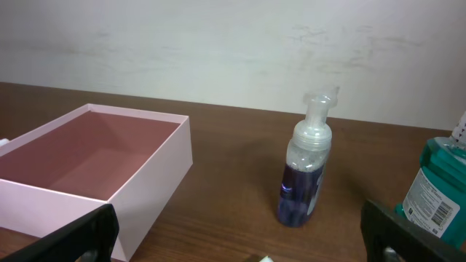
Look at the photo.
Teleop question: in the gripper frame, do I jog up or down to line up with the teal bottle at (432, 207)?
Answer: Down
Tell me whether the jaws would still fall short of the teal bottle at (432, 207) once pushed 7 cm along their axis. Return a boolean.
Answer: True
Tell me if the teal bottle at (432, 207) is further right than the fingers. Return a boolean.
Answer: True
